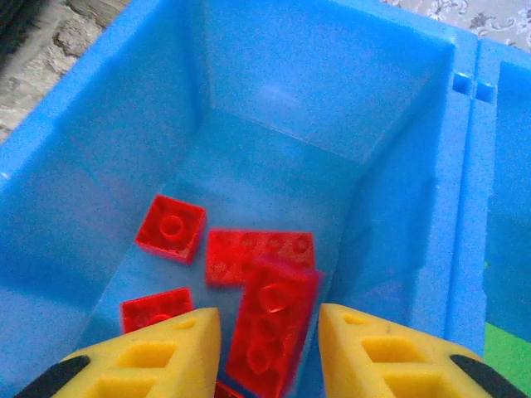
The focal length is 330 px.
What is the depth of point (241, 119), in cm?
23.6
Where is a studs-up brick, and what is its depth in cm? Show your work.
Location: (174, 224)
Endpoints: (144, 219), (200, 239)
Size in pixels = √((200 − 144)² + (239 − 219)²) = 59 px
True size ≈ 3.4 cm
Distance = focal length × true size / size in pixels = 330 × 3.4 / 59 = 19.0 cm
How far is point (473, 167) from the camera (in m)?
0.119
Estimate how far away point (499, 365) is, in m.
0.165
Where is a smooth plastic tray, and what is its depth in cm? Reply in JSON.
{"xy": [312, 116], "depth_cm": 20.5}
